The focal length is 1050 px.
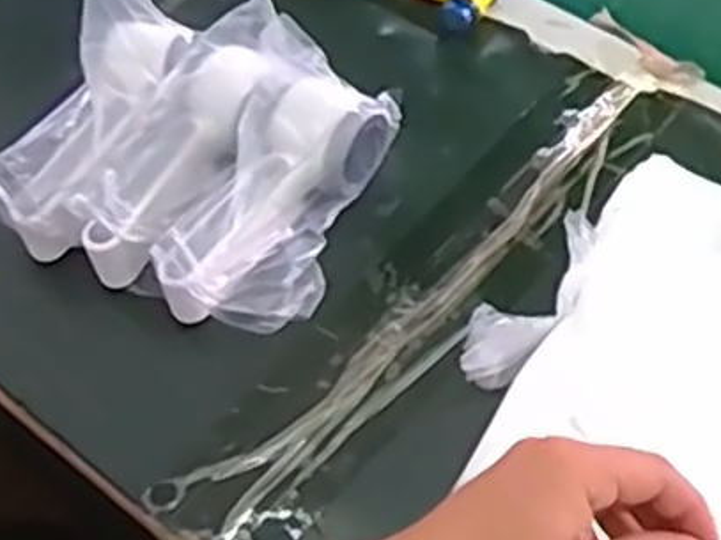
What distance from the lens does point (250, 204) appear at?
578 millimetres

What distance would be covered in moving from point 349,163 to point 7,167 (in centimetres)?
18.9

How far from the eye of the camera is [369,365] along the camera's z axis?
565mm

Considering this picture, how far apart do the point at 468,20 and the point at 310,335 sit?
0.265 meters

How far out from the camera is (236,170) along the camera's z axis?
0.590 meters

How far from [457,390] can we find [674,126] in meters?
0.224

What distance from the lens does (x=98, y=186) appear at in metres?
0.559

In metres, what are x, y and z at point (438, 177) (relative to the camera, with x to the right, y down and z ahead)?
(0.048, -0.056, 0.643)

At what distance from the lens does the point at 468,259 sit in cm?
60.5

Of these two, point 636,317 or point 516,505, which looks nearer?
point 516,505

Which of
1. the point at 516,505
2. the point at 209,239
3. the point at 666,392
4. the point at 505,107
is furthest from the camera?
the point at 505,107

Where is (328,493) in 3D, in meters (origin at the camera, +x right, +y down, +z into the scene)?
(-0.016, 0.111, 0.522)

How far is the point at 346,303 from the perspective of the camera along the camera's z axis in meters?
0.594

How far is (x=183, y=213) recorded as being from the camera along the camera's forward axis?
1.894 feet

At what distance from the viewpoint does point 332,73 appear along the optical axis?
611 millimetres

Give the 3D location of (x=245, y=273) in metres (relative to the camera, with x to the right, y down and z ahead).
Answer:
(-0.063, 0.002, 0.580)

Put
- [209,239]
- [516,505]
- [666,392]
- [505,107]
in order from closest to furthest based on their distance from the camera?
1. [516,505]
2. [666,392]
3. [209,239]
4. [505,107]

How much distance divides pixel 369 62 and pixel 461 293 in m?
0.216

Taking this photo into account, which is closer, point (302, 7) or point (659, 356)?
point (659, 356)

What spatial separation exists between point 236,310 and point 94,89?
0.537ft

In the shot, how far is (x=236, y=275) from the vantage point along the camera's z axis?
57.6cm

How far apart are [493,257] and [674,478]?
9.12 inches

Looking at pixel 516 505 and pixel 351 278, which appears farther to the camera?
pixel 351 278
